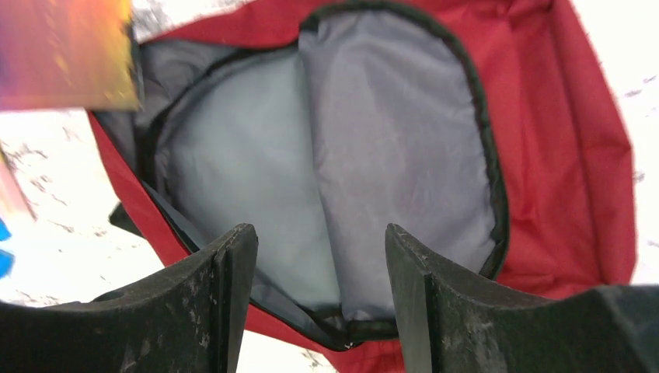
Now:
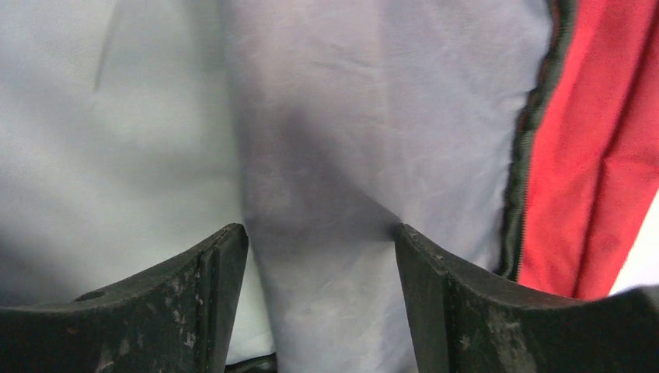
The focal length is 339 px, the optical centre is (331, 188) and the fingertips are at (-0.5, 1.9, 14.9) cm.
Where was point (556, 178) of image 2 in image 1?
[551, 175]
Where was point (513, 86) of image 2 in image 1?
[459, 101]
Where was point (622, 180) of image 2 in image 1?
[600, 164]
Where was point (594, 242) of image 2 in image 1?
[598, 216]
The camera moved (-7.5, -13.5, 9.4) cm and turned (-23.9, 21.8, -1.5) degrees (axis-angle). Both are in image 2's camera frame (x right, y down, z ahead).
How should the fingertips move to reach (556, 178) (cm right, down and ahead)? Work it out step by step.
Match in image 1: (551, 175)
Lens distortion: small
With the camera's turn undone = (551, 175) rotated by (23.9, -21.8, 1.5) degrees = (411, 39)
Shift in x = 411 − 556 = -145 px
Pixels from centre = 411 − 331 = 80 px
Depth = (focal length × move right − pixels from centre × move ahead) / shift = (339 × (-7.5) − 80 × 9.4) / (-145) = (-2542.5 − 752) / (-145) = -3294.5 / (-145) = 22.7 cm
Right of the camera ≈ 15.3 cm
Down from the camera ≈ -0.7 cm
From the fingertips = (right, down, depth) − fingertips = (15.3, -0.7, 22.7) − (-0.5, 1.9, 14.9) = (15.8, -2.6, 7.8) cm
Between the fingers? no
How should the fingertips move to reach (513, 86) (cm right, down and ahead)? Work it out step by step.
Match in image 1: (459, 101)
Lens distortion: small
With the camera's turn undone = (459, 101) rotated by (23.9, -21.8, 1.5) degrees = (339, -63)
Shift in x = 339 − 513 = -174 px
Pixels from centre = 339 − 331 = 8 px
Depth = (focal length × move right − pixels from centre × move ahead) / shift = (339 × (-7.5) − 8 × 9.4) / (-174) = (-2542.5 − 75.2) / (-174) = -2617.7 / (-174) = 15.0 cm
Right of the camera = (x − centre x) × depth / focal length = (513 − 331) × 15.0 / 339 = 8.1 cm
Down from the camera = (y − centre y) × depth / focal length = (86 − 188) × 15.0 / 339 = -4.5 cm
From the fingertips = (right, down, depth) − fingertips = (8.1, -4.5, 15.0) − (-0.5, 1.9, 14.9) = (8.6, -6.4, 0.1) cm
Between the fingers? no
